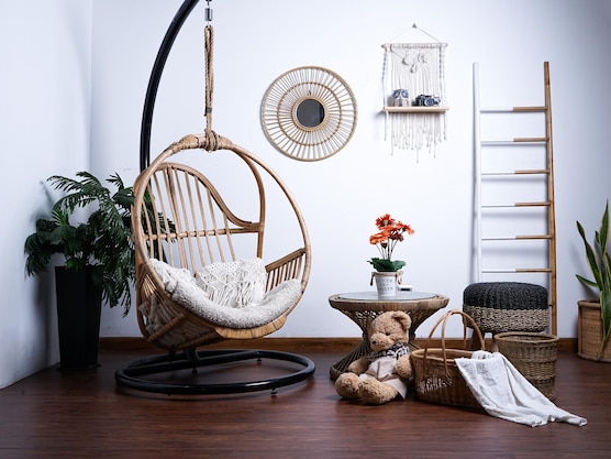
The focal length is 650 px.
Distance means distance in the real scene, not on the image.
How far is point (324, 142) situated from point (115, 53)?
5.11 ft

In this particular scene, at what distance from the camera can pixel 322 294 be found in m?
4.35

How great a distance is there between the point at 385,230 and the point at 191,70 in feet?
6.22

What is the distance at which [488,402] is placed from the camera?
103 inches

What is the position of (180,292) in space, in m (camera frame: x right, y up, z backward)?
(-0.54, -0.27, -2.83)

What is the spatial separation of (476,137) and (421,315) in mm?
1596

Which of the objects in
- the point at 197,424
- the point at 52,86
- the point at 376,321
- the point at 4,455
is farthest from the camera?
the point at 52,86

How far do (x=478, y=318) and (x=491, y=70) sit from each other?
1.78m

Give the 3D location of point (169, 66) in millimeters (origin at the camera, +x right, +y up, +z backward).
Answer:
(-928, 1112, -4444)

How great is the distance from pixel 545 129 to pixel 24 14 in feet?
10.7

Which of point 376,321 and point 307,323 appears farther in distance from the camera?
point 307,323

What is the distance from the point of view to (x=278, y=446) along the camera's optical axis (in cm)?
224

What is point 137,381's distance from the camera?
3.05 metres

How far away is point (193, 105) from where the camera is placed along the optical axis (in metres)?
4.44

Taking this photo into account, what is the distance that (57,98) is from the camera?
3.88 m

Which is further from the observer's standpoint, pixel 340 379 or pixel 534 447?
pixel 340 379

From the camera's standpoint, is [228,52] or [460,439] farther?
[228,52]

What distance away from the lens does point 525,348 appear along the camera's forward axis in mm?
2827

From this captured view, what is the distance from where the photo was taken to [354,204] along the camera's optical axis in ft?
14.3

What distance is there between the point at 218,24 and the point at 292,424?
2.94 metres

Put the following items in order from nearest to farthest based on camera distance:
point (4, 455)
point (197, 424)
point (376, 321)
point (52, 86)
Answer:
point (4, 455) → point (197, 424) → point (376, 321) → point (52, 86)

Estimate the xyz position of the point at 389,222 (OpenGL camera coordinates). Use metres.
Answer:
(0.45, 0.04, -3.49)

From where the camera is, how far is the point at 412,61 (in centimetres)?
436
